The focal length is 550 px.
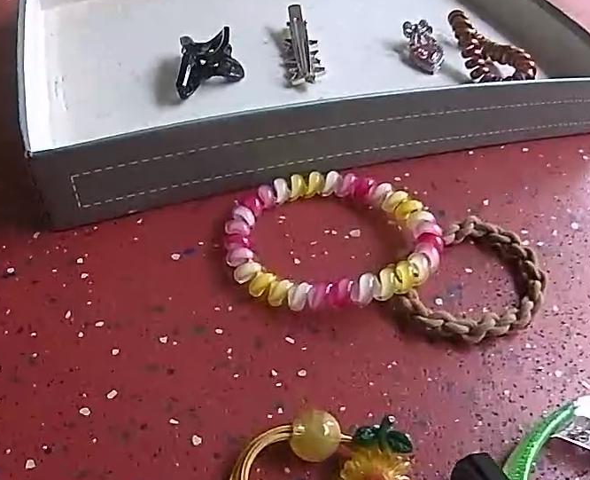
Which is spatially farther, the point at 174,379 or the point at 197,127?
the point at 197,127

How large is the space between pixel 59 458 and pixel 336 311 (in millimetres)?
94

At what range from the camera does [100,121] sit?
8.80 inches

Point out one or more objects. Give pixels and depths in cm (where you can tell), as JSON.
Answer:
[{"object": "brown coil tie", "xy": [491, 51]}, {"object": "silver clip", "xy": [300, 47], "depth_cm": 25.6}, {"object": "braided tan tie", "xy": [526, 278]}, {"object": "small silver charm", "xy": [424, 47], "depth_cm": 26.8}, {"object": "grey tray", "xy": [305, 153], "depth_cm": 19.9}, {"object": "pink-and-yellow coil tie", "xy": [420, 233]}]

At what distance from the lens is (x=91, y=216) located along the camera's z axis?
0.183 meters

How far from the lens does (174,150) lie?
17.6 centimetres

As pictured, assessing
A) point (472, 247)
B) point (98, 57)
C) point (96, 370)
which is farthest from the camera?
point (98, 57)

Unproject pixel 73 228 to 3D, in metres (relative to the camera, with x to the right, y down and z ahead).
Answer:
(-0.079, -0.005, 0.185)

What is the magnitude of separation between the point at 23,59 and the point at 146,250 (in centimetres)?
10.0

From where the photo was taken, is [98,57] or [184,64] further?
[98,57]

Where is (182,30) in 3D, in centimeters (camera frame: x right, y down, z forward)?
(-5.8, -11.6, 28.0)

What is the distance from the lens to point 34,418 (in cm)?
13.8

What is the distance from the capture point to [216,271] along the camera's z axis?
0.177 metres

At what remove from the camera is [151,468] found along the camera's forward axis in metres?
0.132

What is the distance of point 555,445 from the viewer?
14.5 centimetres

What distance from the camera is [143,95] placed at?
0.237 meters

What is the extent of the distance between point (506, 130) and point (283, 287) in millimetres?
136

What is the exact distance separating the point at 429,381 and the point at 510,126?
0.430ft
